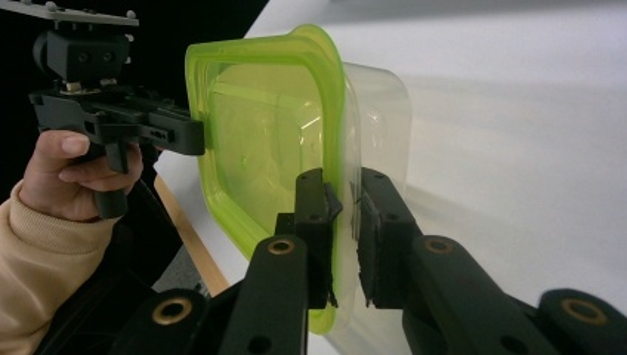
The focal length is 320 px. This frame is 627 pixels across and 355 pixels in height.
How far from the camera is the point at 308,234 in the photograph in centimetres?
7.6

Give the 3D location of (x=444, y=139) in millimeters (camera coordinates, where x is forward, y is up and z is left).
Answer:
(192, 22, -78)

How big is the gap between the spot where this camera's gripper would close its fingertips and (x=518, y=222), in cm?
9.4

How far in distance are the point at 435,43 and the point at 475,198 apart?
0.127 meters

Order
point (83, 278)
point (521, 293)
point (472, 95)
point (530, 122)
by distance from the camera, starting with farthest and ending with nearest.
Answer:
point (83, 278) → point (472, 95) → point (530, 122) → point (521, 293)

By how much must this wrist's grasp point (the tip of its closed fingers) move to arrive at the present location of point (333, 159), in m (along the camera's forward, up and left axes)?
(-0.020, 0.012, 0.003)

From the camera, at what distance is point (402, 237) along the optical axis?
7.5 cm

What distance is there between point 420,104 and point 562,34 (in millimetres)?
81

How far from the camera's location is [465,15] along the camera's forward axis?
0.224m

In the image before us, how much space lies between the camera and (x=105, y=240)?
0.321 metres

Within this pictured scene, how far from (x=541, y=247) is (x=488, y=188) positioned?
37mm

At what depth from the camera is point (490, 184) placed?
0.535 feet

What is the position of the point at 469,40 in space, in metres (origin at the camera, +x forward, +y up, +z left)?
(0.212, 0.091, -0.104)

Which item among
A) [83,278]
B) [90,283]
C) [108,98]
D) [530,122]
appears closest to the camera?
[530,122]

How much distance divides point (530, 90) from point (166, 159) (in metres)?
0.446

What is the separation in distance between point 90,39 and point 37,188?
135mm

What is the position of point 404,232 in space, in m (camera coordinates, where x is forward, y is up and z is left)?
(0.075, -0.013, -0.021)

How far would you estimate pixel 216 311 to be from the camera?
57 mm

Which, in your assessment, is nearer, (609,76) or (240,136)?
(609,76)

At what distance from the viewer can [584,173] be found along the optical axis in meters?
0.139

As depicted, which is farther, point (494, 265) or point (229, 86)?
point (229, 86)

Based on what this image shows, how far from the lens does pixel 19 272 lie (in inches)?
11.32

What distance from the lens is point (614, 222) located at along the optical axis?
0.413 feet

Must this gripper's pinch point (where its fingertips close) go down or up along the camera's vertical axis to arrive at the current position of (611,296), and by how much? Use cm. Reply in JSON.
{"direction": "down", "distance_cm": 3.7}

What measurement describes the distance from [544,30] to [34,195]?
0.392 metres

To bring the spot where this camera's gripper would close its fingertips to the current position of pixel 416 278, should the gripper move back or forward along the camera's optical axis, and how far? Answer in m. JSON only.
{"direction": "back", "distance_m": 0.049}
